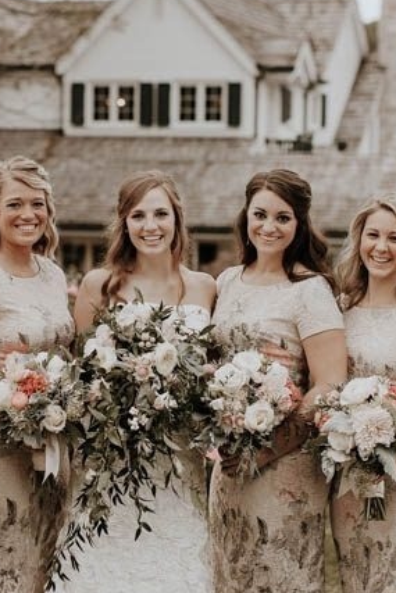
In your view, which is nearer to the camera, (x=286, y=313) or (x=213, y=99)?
(x=286, y=313)

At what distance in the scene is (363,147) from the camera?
107 feet

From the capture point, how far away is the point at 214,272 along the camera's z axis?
24.3 m

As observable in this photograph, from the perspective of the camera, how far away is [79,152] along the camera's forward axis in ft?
97.5

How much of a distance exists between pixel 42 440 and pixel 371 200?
173 cm

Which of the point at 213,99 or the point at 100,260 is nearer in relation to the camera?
the point at 100,260

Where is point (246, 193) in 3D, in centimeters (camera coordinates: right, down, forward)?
(21, -44, 565)

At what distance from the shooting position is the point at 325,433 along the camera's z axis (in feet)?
16.7

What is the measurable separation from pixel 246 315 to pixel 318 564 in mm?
1098

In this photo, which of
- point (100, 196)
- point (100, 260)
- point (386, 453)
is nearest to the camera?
point (386, 453)

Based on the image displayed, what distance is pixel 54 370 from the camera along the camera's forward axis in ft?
16.6

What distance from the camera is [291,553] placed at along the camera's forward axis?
5494mm

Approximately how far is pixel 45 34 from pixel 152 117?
391cm

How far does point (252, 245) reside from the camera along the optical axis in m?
5.65

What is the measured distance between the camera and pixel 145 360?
16.5 ft

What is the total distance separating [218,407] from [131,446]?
1.28 feet

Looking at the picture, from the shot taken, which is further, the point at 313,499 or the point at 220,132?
the point at 220,132

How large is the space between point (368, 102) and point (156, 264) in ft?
93.7

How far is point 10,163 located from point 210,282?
1035mm

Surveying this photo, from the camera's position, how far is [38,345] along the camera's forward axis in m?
5.49

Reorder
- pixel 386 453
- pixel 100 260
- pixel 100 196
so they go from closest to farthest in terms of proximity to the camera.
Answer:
pixel 386 453, pixel 100 260, pixel 100 196

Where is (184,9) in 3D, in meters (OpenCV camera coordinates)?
(-0.32, -6.54, 29.68)

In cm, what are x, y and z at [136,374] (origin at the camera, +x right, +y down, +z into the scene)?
(-24, 30, 502)
